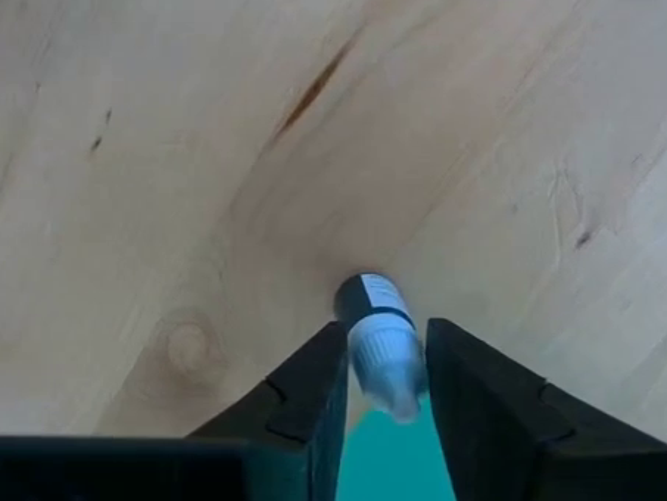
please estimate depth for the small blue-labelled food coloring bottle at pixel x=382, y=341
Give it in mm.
approx. 100 millimetres

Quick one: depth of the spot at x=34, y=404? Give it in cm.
approx. 12.8 centimetres

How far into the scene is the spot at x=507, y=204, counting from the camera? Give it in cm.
approx. 12.8 centimetres

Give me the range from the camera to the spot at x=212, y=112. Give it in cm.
approx. 11.0 centimetres

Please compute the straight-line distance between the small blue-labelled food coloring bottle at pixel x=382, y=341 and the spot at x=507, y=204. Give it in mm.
approx. 56 millimetres

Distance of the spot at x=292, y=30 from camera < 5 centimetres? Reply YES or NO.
NO

